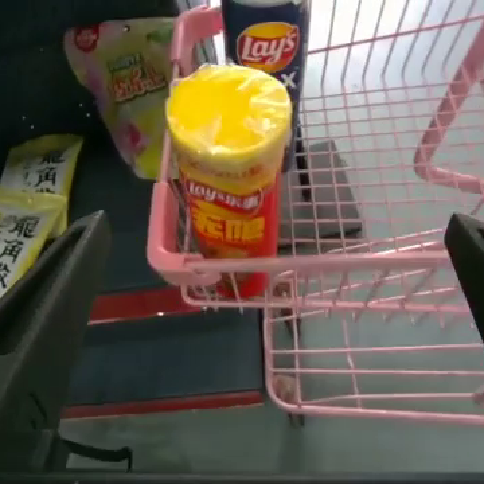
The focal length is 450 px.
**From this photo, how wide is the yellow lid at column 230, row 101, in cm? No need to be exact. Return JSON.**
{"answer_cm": 7}

